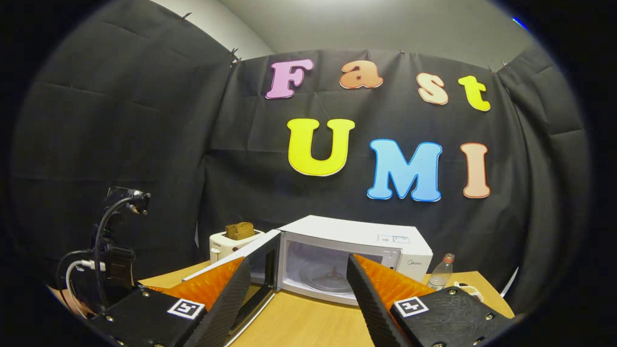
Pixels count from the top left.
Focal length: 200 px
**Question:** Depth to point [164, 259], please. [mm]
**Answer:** 847 millimetres

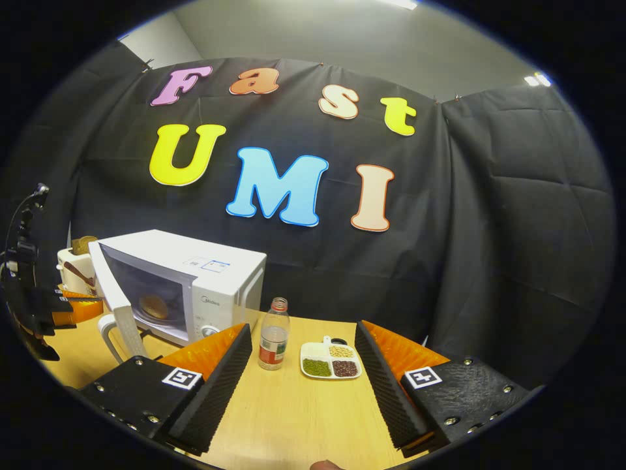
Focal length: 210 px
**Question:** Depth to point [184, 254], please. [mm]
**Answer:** 433 millimetres

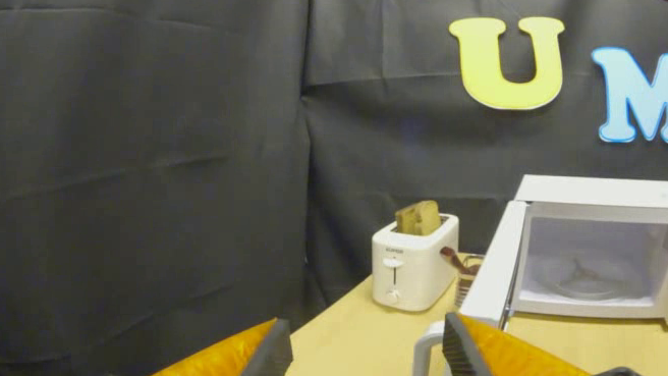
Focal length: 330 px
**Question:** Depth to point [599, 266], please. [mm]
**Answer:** 535 millimetres

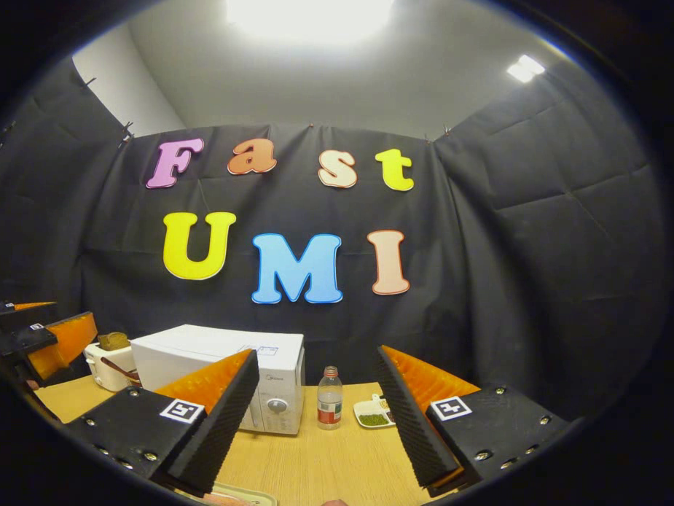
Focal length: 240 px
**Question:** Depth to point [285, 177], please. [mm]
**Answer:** 1003 millimetres

